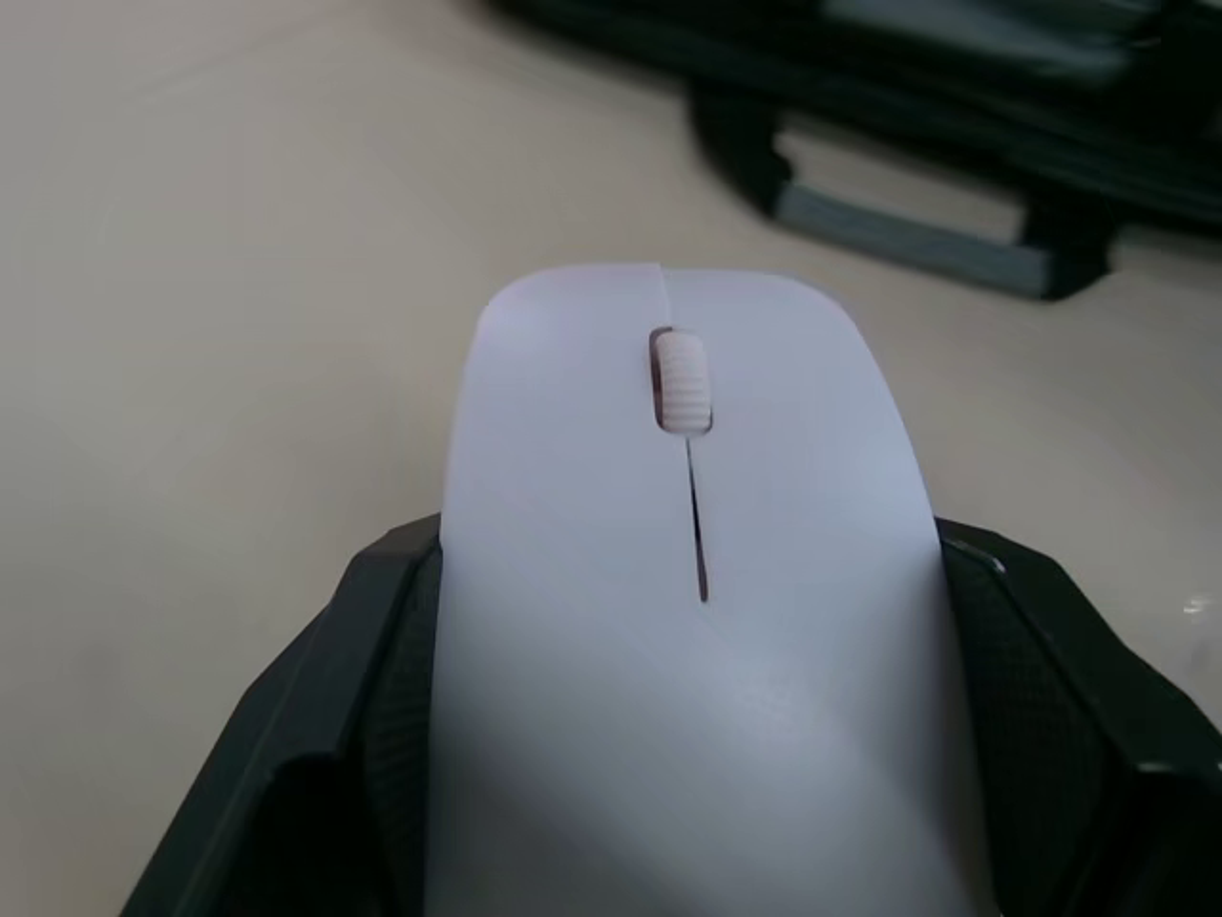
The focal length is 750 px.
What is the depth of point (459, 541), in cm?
7.7
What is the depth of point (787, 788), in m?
0.07
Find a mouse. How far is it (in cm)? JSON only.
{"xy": [701, 702], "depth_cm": 6.8}
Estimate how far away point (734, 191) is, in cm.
24.8
